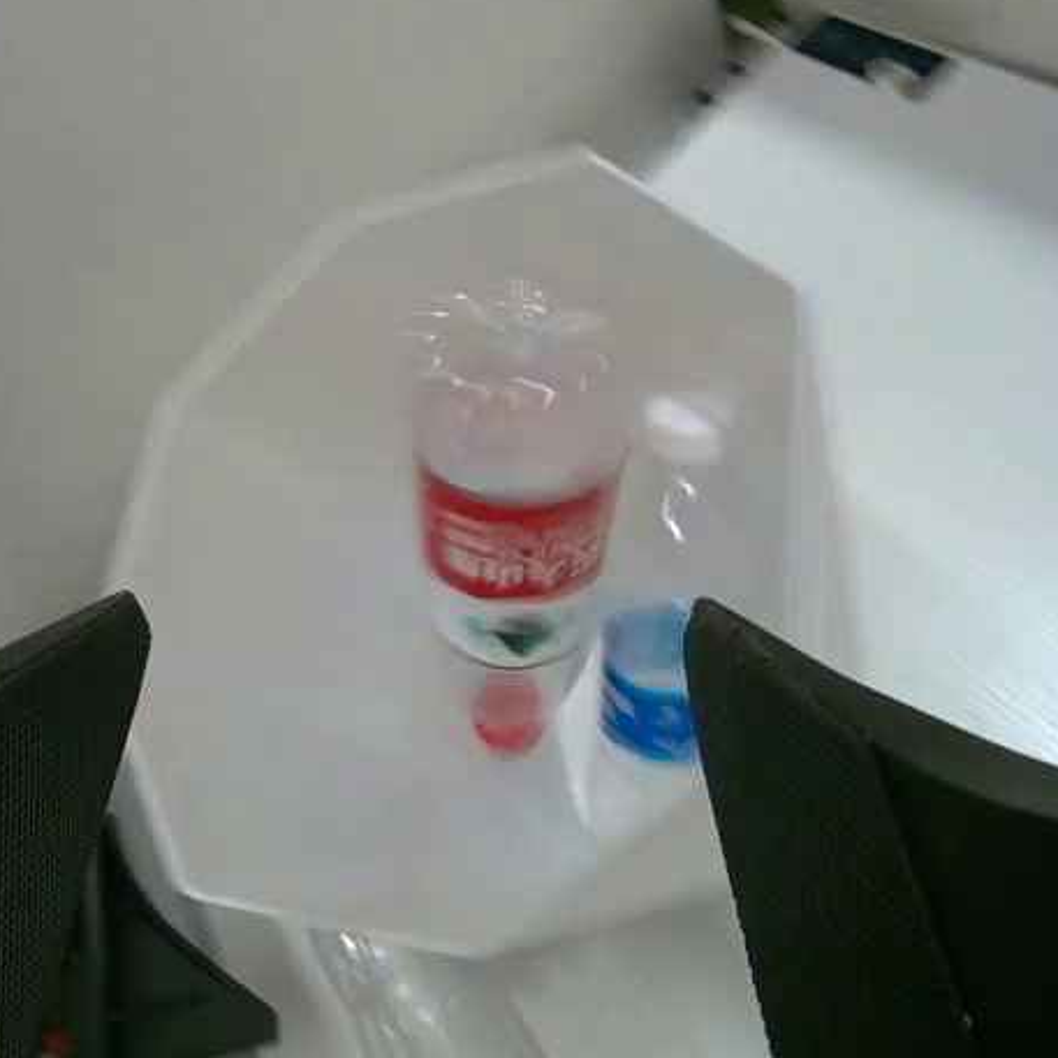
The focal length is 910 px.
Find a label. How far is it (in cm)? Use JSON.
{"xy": [512, 566], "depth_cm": 26.9}
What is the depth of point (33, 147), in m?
0.48
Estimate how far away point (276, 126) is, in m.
0.54
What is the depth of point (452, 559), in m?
0.28
